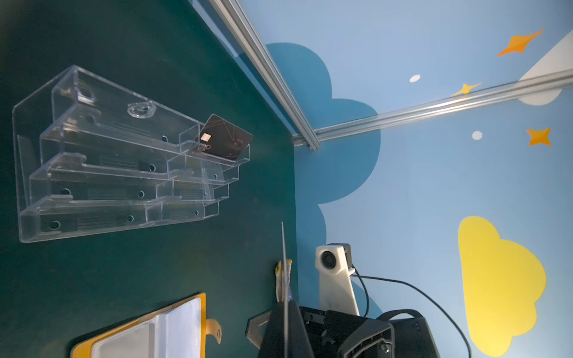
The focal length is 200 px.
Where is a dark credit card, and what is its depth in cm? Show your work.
Location: (225, 139)
Endpoints: (215, 155), (232, 124)
Span in pixels = √((232 − 215)² + (155 − 124)²) = 35 px
True span ≈ 4.5 cm
Depth = focal length × true span / span in pixels = 200 × 4.5 / 35 = 25.7 cm
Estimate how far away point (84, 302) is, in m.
0.19
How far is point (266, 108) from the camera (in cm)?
59.7
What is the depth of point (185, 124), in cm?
20.2
